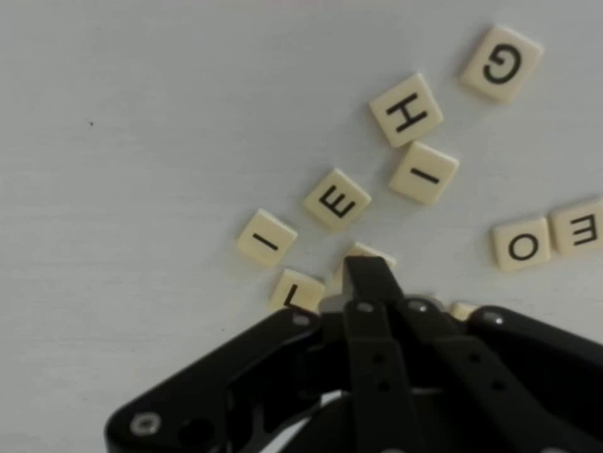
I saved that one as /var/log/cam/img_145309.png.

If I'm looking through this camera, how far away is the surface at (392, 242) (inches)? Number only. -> 7.1
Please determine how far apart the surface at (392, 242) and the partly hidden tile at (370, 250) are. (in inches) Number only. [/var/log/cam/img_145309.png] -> 0.4
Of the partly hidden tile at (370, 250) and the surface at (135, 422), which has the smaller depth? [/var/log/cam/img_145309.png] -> surface at (135, 422)
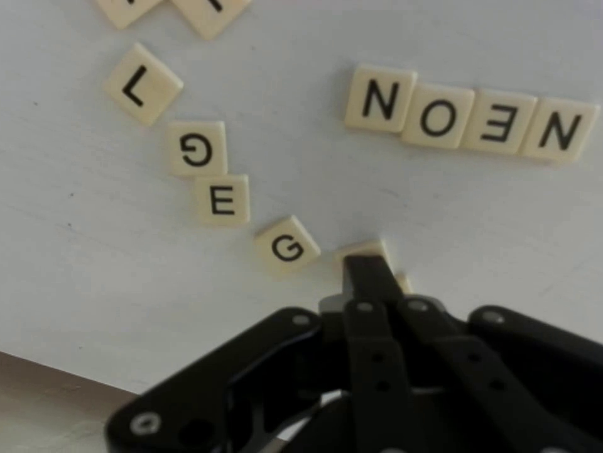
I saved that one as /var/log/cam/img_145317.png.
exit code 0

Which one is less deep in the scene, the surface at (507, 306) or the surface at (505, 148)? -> surface at (505, 148)
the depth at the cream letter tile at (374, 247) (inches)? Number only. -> 6.7
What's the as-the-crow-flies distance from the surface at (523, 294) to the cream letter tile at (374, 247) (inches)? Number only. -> 2.5
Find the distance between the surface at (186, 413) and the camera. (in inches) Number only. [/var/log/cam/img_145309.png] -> 3.4
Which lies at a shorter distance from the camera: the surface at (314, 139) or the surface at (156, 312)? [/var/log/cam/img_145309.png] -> surface at (314, 139)
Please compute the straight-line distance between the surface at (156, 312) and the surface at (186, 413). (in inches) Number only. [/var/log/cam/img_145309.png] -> 4.6
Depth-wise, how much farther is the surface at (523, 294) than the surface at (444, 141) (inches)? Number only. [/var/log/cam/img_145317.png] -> 1.2
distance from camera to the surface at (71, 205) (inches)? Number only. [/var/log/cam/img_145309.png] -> 6.9
